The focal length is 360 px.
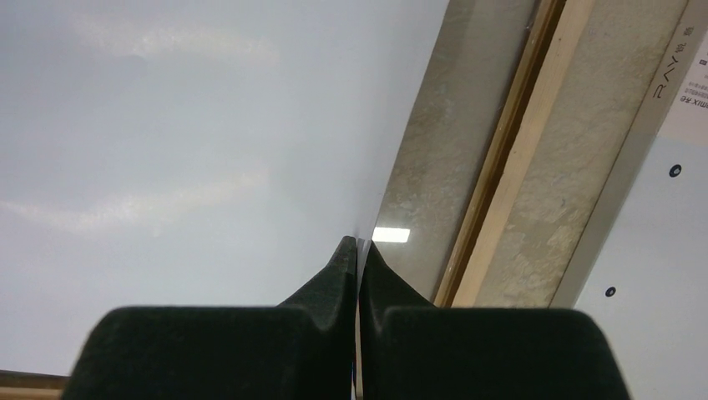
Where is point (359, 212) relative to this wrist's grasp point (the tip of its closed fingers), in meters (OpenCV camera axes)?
(0.001, -0.011, 0.064)

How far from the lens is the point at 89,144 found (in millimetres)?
184

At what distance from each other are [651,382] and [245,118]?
36.7 cm

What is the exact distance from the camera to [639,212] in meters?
0.22

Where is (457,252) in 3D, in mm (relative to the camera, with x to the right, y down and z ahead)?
(61, 29, 228)

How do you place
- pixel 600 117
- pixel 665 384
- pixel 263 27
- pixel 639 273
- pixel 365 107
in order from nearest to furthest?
pixel 263 27 < pixel 365 107 < pixel 600 117 < pixel 639 273 < pixel 665 384

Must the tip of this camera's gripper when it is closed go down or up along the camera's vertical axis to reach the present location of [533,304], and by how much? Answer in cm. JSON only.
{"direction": "down", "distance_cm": 5.7}

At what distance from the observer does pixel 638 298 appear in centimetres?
25.1

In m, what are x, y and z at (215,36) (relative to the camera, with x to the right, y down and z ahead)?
(-0.070, -0.082, 0.174)

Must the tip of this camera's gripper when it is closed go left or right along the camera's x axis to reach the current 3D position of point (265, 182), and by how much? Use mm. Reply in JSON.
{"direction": "left", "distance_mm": 52}

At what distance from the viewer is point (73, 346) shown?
0.737 feet

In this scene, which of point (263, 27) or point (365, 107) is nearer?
point (263, 27)

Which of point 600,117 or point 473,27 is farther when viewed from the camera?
point 600,117

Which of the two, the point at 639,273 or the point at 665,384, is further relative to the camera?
the point at 665,384

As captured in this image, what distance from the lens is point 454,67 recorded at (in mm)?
194

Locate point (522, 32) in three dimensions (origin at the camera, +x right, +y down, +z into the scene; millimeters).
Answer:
(86, -93, 192)

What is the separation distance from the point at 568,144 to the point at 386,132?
0.11 meters

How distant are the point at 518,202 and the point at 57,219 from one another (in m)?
0.27

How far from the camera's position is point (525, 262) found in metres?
0.25

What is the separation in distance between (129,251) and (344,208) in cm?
12.6

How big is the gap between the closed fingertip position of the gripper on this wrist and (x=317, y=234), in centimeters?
7.2

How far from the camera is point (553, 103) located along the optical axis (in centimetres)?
18.9

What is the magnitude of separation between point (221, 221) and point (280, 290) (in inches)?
2.28

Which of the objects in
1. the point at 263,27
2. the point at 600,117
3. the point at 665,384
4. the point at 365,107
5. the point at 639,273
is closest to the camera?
the point at 263,27

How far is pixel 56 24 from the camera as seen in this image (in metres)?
0.16

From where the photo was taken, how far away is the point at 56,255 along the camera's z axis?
202 millimetres

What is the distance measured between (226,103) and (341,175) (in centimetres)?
7.1
